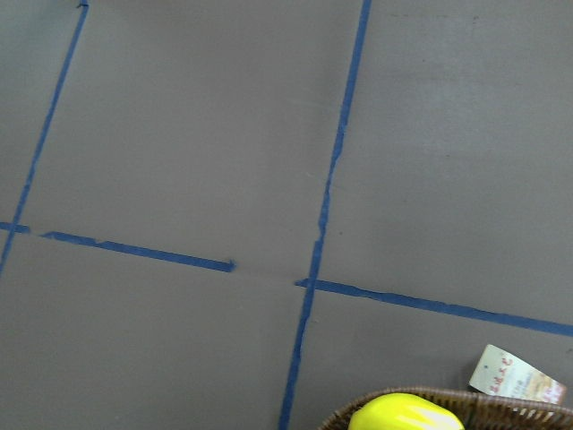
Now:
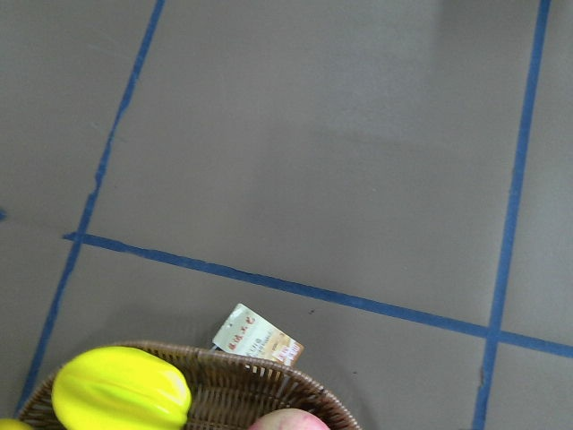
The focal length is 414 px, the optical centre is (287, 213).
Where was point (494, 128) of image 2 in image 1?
out of view
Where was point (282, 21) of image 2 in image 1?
[486, 60]
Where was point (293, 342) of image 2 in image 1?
[555, 383]
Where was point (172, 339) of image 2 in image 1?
[422, 382]
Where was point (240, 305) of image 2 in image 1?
[491, 347]
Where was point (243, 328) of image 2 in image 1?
[502, 370]
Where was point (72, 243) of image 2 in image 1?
[305, 289]
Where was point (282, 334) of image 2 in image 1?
[542, 375]
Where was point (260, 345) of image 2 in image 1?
[523, 387]
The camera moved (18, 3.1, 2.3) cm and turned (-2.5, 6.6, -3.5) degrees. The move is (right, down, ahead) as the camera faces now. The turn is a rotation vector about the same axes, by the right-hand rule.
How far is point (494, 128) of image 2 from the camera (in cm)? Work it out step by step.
In image 1: out of view, so can't triangulate
Depth ≈ 39.9 cm
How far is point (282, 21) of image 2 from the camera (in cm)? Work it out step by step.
In image 1: (486, 60)
Lens distortion: small
Without the rotation = (486, 60) rotated by (2.5, -6.6, 3.5) degrees = (442, 58)
Shift in x = 442 - 282 = 160 px
Pixels from centre = 442 - 287 = 155 px
Depth = (focal length * move right - pixels from centre * move ahead) / shift = (414 * 18 - 155 * 2.3) / 160 = (7452 - 356.5) / 160 = 7095.5 / 160 = 44.3 cm
